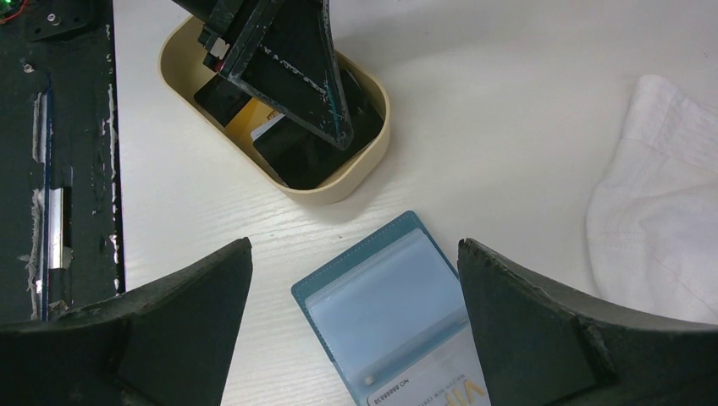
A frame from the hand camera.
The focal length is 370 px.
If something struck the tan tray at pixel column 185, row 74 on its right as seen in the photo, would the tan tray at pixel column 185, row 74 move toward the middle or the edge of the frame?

the edge

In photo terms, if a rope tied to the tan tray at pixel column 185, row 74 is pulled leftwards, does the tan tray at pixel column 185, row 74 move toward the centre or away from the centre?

away from the centre

